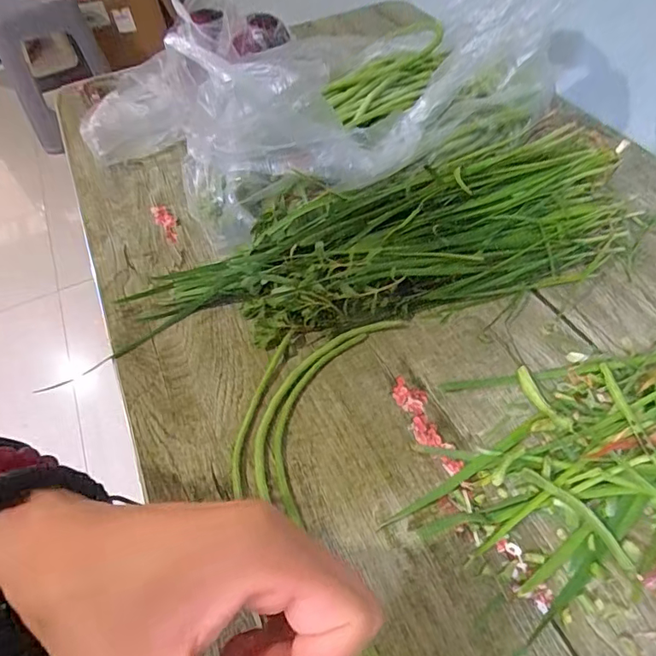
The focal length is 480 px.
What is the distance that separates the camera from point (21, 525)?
170 millimetres

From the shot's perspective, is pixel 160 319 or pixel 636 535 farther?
pixel 160 319

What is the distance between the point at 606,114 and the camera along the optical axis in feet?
1.911

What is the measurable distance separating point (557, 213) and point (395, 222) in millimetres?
145

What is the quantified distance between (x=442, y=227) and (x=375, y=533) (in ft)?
0.849

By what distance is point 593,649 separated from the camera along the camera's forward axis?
26.8cm

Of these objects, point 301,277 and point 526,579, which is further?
point 301,277

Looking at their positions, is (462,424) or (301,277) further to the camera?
(301,277)

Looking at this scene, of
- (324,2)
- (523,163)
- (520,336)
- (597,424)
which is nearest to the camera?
(597,424)

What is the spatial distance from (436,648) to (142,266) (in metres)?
0.398

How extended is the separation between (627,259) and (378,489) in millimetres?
311

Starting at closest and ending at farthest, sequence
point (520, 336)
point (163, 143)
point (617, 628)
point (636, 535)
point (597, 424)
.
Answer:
point (617, 628) → point (636, 535) → point (597, 424) → point (520, 336) → point (163, 143)

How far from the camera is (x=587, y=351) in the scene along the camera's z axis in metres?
0.380

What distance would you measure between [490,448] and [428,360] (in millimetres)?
85

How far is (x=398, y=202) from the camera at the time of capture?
443 mm

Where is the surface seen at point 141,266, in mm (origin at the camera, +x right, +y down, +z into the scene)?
(-183, -60, 475)

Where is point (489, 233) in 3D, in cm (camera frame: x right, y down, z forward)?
(14.2, -8.3, 42.6)

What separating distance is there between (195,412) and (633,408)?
319 mm

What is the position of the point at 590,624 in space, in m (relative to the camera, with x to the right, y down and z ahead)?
(0.148, 0.168, 0.274)

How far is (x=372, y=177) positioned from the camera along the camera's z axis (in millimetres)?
466

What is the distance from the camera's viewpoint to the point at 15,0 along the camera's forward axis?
4.841ft

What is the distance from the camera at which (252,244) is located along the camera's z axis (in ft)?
1.480

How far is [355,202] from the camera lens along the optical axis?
0.443 metres
